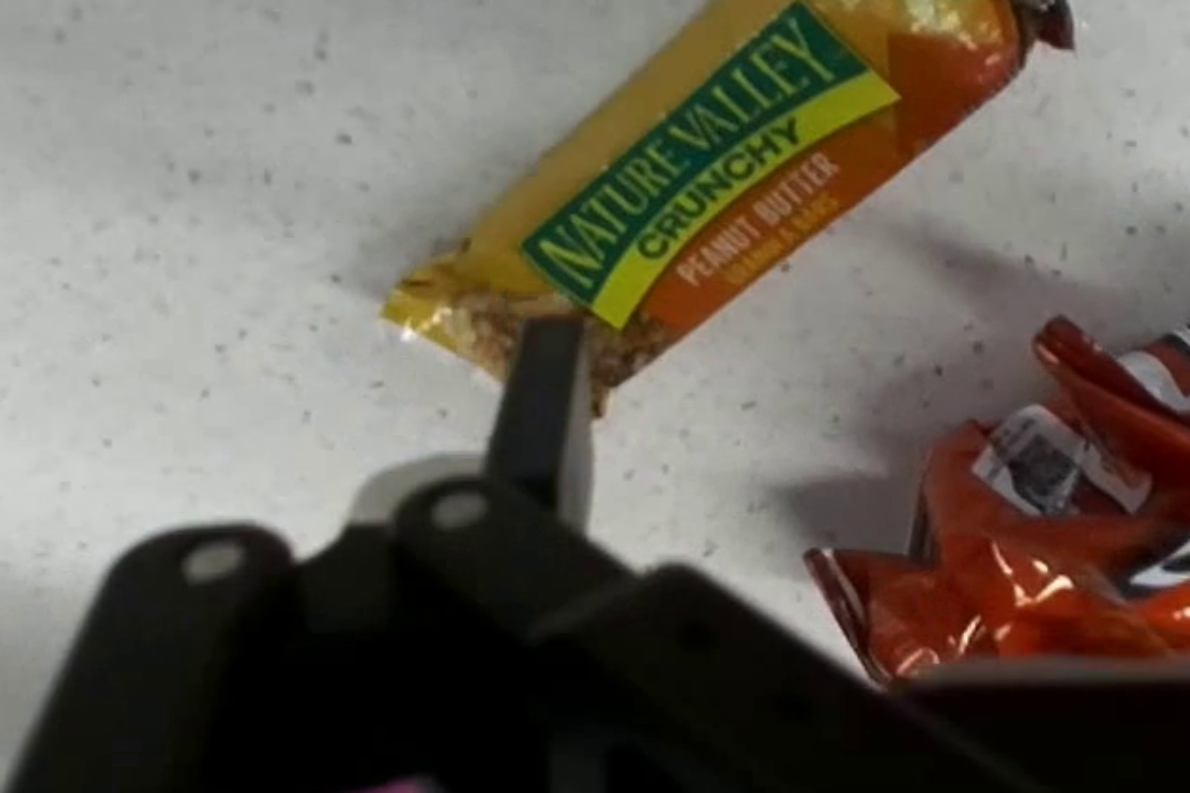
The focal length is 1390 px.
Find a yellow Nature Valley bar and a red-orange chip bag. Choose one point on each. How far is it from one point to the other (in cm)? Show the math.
Yellow Nature Valley bar: at (871, 29), depth ≈ 22.4 cm
Red-orange chip bag: at (1141, 529), depth ≈ 23.7 cm
Offset across the image ≈ 9.6 cm
Depth offset = 23.7 - 22.4 = 1.3 cm
Distance = √(offset across the image² + depth offset²) = √(9.6² + 1.3²) = 9.7 cm
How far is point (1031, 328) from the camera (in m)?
0.277
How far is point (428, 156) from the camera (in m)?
0.259
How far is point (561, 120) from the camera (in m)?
0.255
